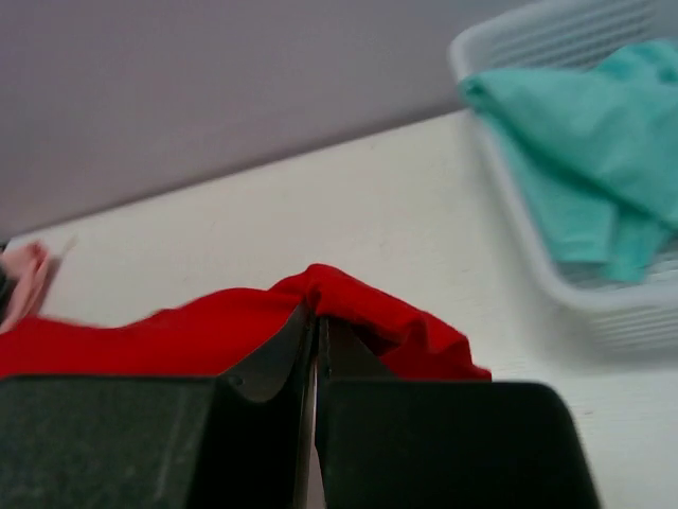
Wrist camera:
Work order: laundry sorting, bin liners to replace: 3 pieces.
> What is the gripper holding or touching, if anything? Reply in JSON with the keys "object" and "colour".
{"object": "cloth", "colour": "red"}
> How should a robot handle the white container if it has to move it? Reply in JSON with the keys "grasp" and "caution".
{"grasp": "hold it by the rim", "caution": "keep it level so nothing falls out"}
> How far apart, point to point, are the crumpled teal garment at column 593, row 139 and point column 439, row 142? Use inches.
about 8.0 in
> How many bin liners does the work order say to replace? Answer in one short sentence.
The work order says to replace 3 bin liners.
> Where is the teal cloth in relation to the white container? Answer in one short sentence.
The teal cloth is in the white container.
